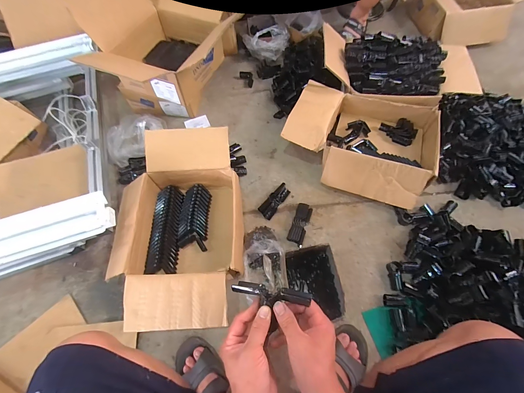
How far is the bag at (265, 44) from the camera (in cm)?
114.4
